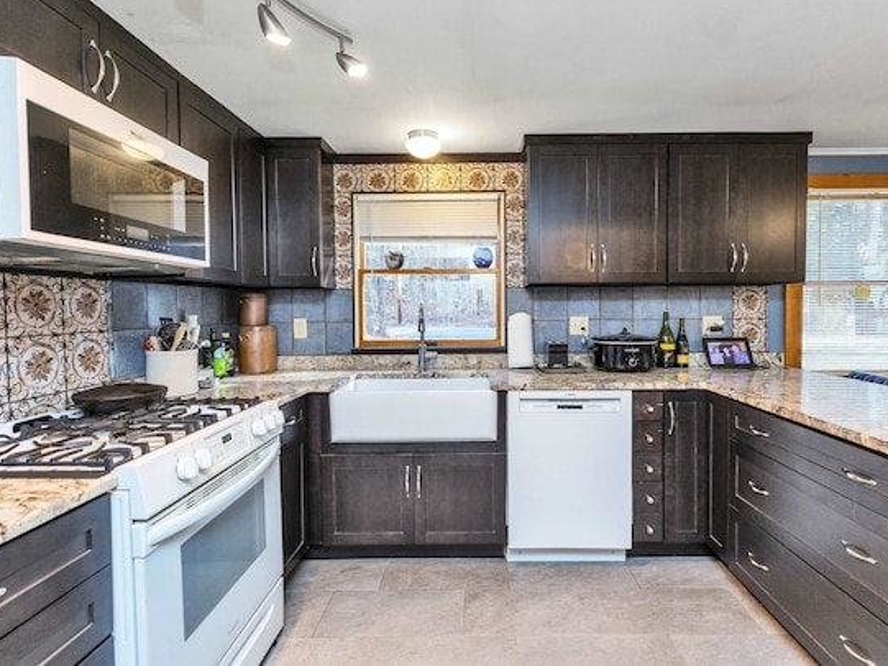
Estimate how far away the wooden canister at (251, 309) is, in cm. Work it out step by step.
Endpoints: (253, 292), (253, 326)
Actual size ≈ 19.7 cm
Size in the image = 326 - 292 = 34 px
Focal length ≈ 510 px
Distance = focal length * actual size / size in the image = 510 * 19.7 / 34 = 295.5 cm
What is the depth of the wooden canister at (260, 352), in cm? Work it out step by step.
Endpoints: (257, 325), (257, 374)
Actual size ≈ 28.1 cm
Size in the image = 374 - 325 = 49 px
Distance = focal length * actual size / size in the image = 510 * 28.1 / 49 = 292.5 cm
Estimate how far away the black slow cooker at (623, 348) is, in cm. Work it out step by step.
Endpoints: (590, 348), (656, 350)
Actual size ≈ 34.7 cm
Size in the image = sqrt((656 - 590)^2 + (350 - 348)^2) = 66 px
Distance = focal length * actual size / size in the image = 510 * 34.7 / 66 = 268.1 cm
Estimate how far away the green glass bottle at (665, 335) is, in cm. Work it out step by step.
Endpoints: (668, 310), (664, 367)
Actual size ≈ 33.6 cm
Size in the image = sqrt((668 - 664)^2 + (367 - 310)^2) = 57 px
Distance = focal length * actual size / size in the image = 510 * 33.6 / 57 = 300.6 cm
